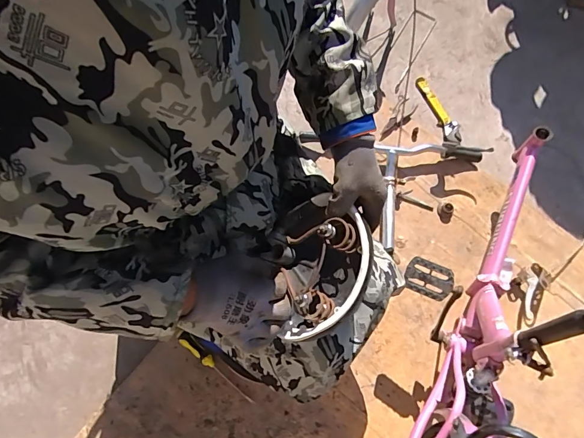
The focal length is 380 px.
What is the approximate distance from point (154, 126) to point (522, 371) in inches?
44.11

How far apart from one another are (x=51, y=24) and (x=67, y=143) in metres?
0.07

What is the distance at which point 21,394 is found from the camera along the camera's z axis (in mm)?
912

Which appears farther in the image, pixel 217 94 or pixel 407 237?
pixel 407 237

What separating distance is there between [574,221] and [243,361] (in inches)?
41.84

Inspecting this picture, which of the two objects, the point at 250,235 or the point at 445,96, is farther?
the point at 445,96

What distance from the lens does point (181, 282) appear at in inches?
16.36

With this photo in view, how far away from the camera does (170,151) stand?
296mm

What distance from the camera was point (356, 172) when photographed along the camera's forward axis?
0.49m

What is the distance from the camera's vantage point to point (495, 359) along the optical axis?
68.0 centimetres

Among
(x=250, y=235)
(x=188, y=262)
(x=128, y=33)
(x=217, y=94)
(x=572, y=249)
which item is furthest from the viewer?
(x=572, y=249)

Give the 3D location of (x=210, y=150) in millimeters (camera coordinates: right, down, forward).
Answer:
(-70, -58, 319)

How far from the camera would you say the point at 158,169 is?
0.29 metres

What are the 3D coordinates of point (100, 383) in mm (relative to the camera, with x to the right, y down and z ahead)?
(-478, 409, 925)

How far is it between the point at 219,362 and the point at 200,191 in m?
0.70

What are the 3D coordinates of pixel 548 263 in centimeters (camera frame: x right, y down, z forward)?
(70.7, 12.3, 106.9)

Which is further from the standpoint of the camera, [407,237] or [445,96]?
[445,96]

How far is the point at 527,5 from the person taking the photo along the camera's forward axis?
4.377 feet

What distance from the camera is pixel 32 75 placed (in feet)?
0.63

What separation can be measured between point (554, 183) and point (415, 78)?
0.52 metres

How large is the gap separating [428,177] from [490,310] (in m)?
0.45

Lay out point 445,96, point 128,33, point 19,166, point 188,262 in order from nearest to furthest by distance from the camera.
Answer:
1. point 128,33
2. point 19,166
3. point 188,262
4. point 445,96

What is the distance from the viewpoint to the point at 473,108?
1199mm
